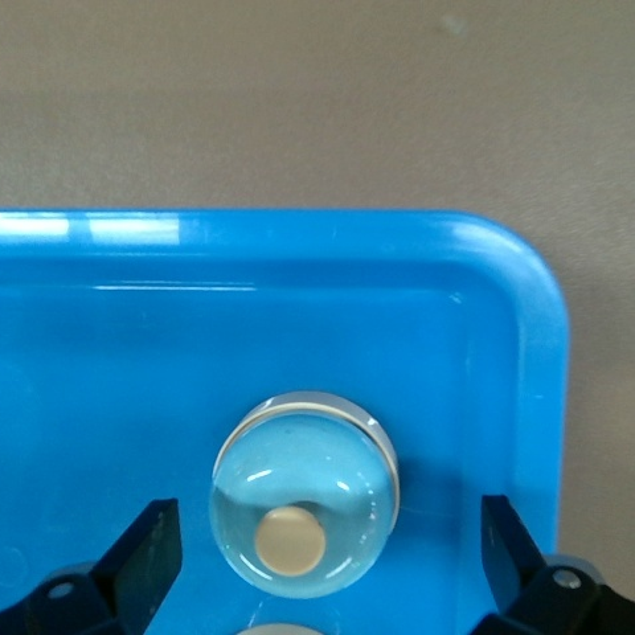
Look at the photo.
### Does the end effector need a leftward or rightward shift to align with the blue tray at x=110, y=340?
left

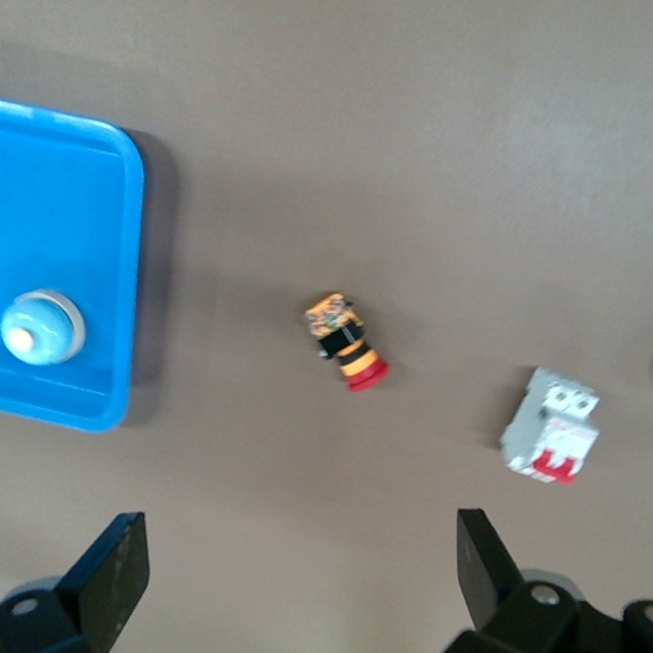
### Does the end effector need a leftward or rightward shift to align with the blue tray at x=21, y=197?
left

